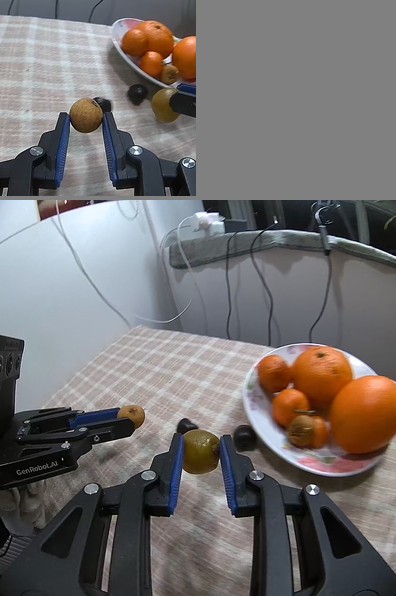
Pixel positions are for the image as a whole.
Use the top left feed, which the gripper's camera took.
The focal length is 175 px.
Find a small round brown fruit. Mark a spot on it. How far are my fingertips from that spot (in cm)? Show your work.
Where the fingertips would meet: pixel (85, 118), depth ~ 13.1 cm
Small round brown fruit: pixel (85, 115), depth ~ 11.6 cm
Ahead = object depth - fingertip depth = 11.6 - 13.1 = -1.5 cm
Right of the fingertips ~ 0.0 cm
Down from the fingertips ~ -0.6 cm
Straight-line distance = sqrt(ahead**2 + right**2 + down**2) = sqrt((-1.5)**2 + 0.0**2 + (-0.6)**2) = 1.6 cm
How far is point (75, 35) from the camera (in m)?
0.282
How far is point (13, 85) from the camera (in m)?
0.181
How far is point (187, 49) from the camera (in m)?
0.228
